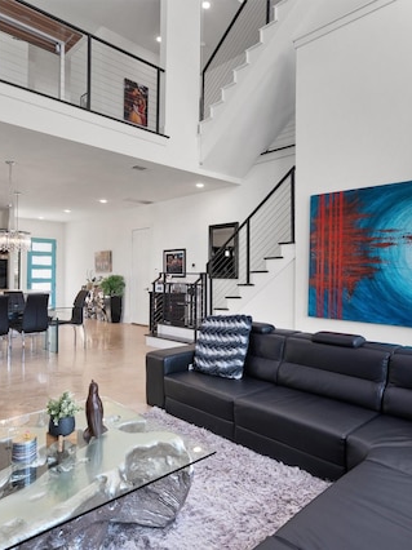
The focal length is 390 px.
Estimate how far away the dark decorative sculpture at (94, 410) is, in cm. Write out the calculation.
Edges: (95, 380), (94, 437)
True size ≈ 31.7 cm
Size in pixels = √((95 - 94)² + (437 - 380)²) = 57 px
Distance = focal length × true size / size in pixels = 390 × 31.7 / 57 = 216.9 cm
